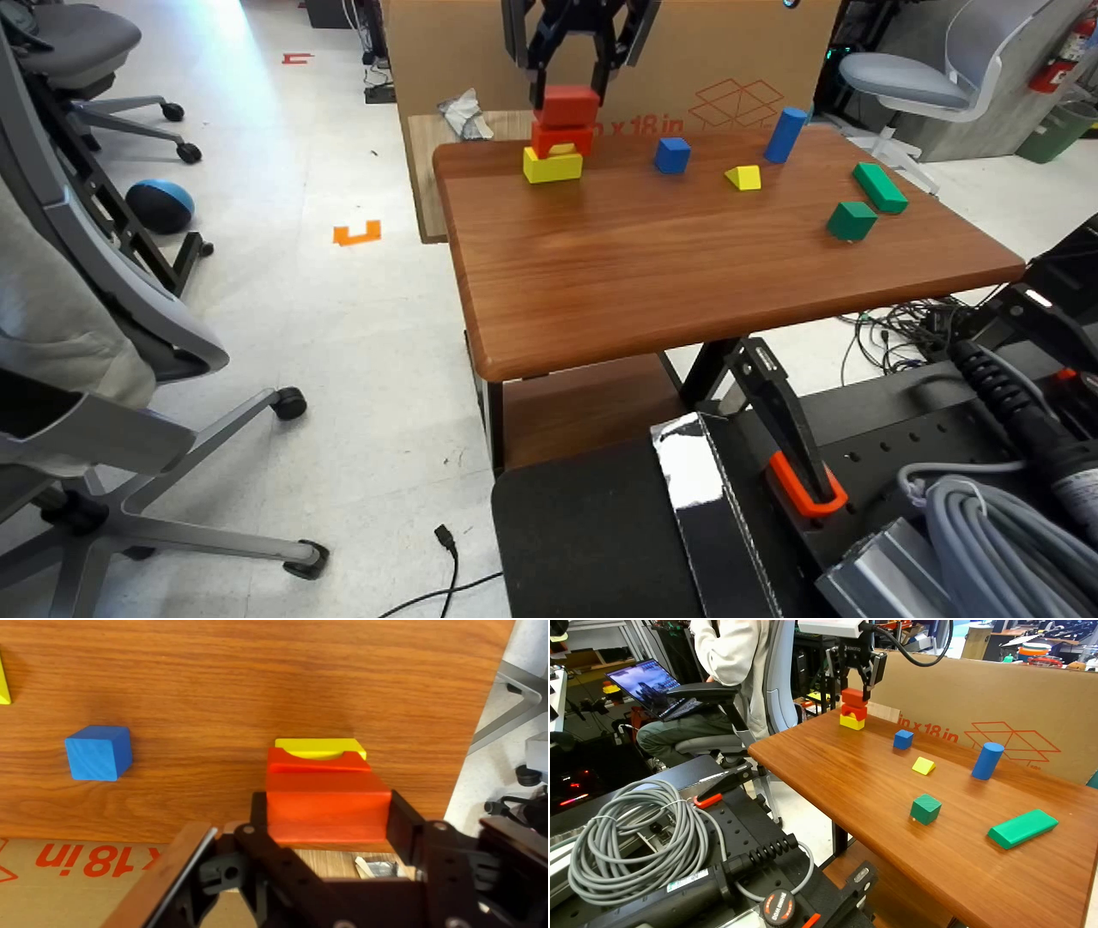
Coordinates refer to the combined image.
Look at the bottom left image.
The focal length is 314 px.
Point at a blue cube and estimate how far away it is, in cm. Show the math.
Pixel: (94, 758)
Endpoints: (98, 725), (98, 780)
Span in pixels = 780 - 725 = 55 px
True span ~ 3.9 cm
Depth = focal length * true span / span in pixels = 314 * 3.9 / 55 = 22.3 cm
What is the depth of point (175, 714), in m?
0.226
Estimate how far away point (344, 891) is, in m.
0.093
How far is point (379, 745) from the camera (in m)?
0.242
